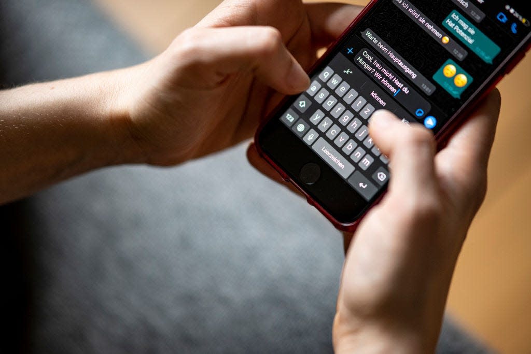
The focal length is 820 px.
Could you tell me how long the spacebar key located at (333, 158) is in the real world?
Maybe 2.3cm.
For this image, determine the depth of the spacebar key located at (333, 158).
Maybe 39.9cm.
